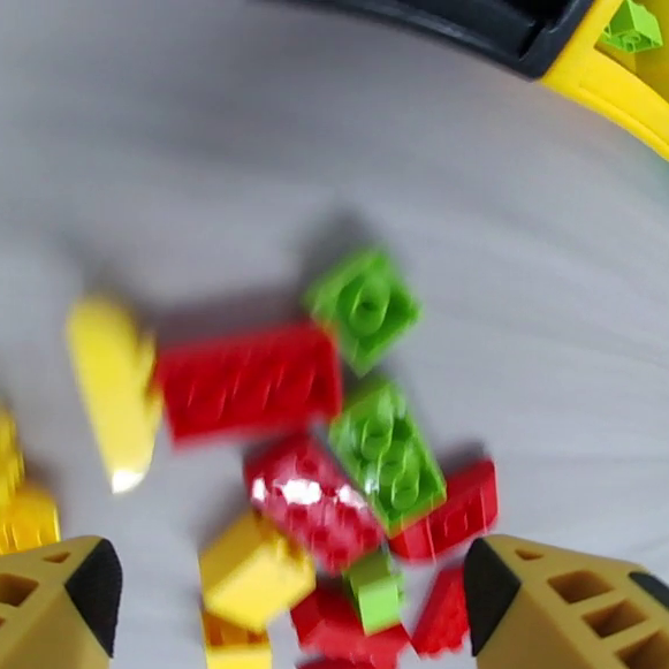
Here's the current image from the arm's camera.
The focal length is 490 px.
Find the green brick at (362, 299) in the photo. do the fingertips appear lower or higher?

lower

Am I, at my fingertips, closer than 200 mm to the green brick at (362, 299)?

yes

